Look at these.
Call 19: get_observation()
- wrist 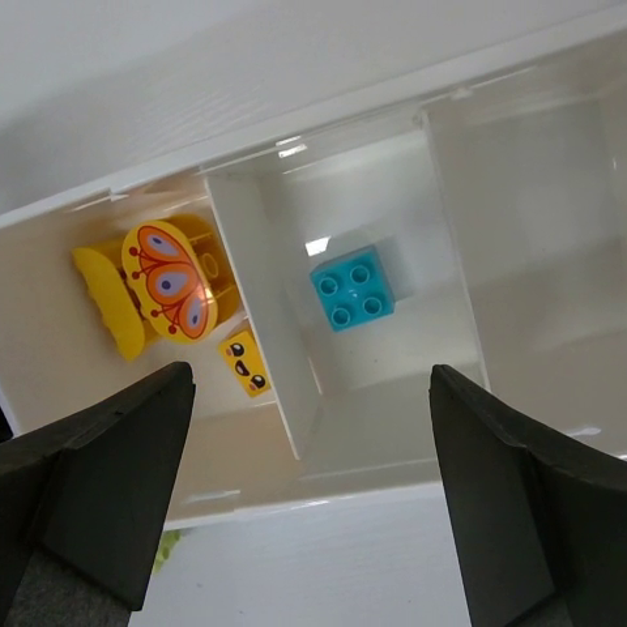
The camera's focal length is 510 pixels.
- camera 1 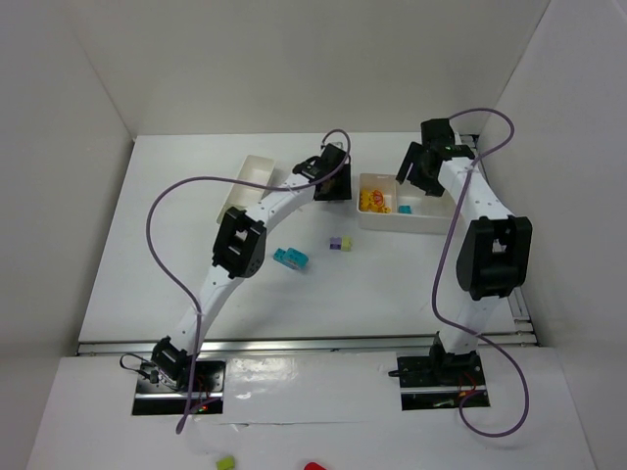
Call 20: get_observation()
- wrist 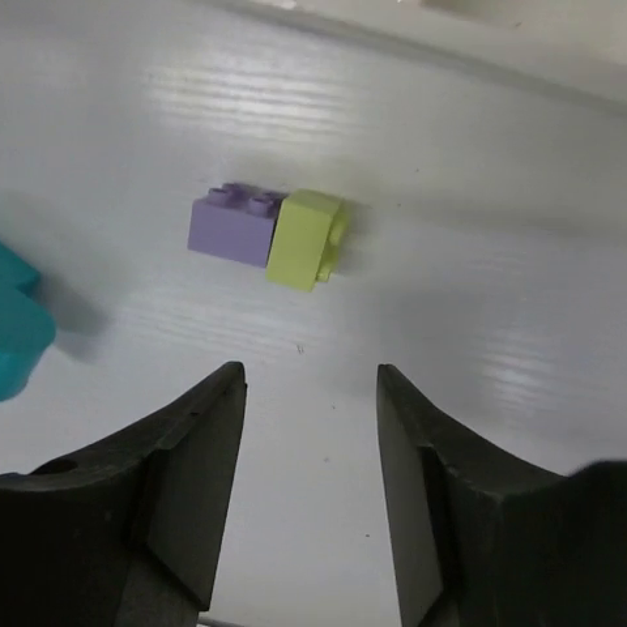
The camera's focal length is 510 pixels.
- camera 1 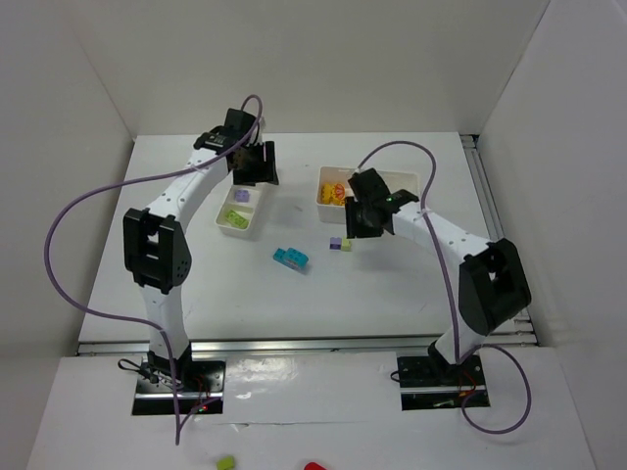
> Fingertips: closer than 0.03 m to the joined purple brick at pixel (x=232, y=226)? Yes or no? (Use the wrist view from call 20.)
No
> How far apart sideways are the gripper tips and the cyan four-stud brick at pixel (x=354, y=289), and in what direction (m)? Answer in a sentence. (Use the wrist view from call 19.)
I need to move sideways to line up with the cyan four-stud brick at pixel (x=354, y=289), and the move is 0.017 m to the right.
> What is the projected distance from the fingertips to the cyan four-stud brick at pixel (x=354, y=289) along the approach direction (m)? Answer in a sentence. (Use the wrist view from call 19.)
Counting only the direction the gripper points, the cyan four-stud brick at pixel (x=354, y=289) is ahead of the jaw tips by 0.083 m.
